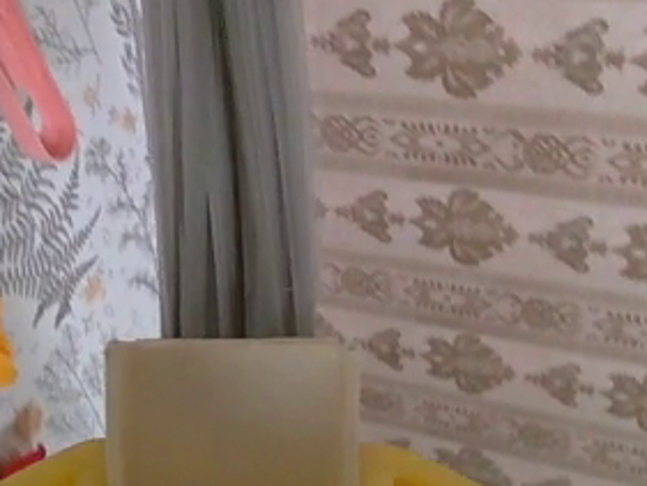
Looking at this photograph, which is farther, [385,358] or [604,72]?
[385,358]

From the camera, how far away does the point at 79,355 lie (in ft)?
1.624

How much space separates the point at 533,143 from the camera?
57.0cm

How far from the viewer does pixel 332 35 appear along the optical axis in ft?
1.845

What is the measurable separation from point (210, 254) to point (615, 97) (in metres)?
0.485

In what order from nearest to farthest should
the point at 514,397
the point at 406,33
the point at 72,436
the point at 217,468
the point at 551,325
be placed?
the point at 217,468 → the point at 72,436 → the point at 406,33 → the point at 551,325 → the point at 514,397

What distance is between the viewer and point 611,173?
566 millimetres

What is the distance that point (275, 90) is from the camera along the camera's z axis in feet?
0.277

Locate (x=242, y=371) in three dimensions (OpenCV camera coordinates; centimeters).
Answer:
(-0.7, 1.1, 7.6)

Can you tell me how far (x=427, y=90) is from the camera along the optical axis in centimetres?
56.8

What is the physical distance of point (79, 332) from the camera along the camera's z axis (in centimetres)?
49.1

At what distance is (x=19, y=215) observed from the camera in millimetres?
425

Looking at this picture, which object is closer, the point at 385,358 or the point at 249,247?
the point at 249,247

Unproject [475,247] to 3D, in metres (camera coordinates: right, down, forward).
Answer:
(0.104, 0.002, 0.642)

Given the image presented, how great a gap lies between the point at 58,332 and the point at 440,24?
0.282 m

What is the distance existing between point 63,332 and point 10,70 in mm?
171

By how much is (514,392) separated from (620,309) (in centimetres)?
13.0

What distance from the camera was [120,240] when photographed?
1.697 ft

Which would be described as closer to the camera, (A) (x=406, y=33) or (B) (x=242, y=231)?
(B) (x=242, y=231)

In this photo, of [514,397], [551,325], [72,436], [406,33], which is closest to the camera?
[72,436]

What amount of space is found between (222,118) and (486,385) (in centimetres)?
67.7

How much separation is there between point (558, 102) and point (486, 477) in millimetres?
399

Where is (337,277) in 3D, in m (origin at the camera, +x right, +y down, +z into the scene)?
(0.009, 0.026, 0.710)
